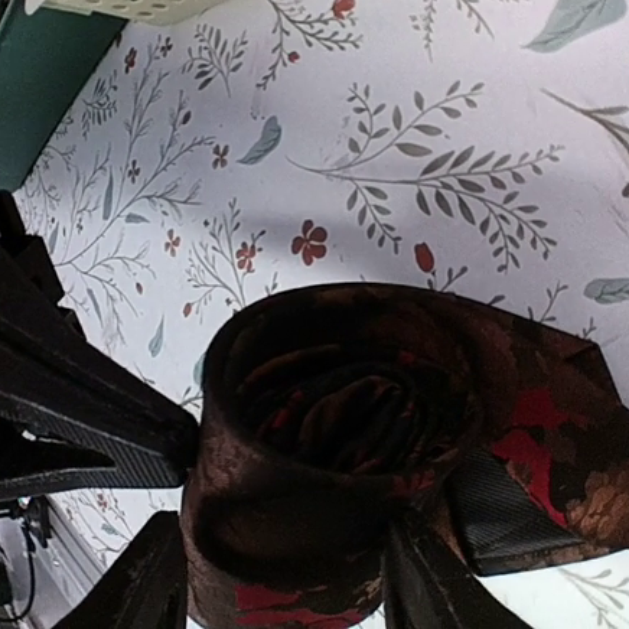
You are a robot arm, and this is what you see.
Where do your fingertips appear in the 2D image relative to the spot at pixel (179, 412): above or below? Below.
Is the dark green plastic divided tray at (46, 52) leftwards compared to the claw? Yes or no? Yes.
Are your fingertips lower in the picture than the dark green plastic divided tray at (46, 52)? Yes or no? Yes.
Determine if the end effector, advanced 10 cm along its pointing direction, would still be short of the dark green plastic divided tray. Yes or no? Yes.
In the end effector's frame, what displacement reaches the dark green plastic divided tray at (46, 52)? Left by 15.8 cm, up by 10.5 cm, forward by 26.5 cm.
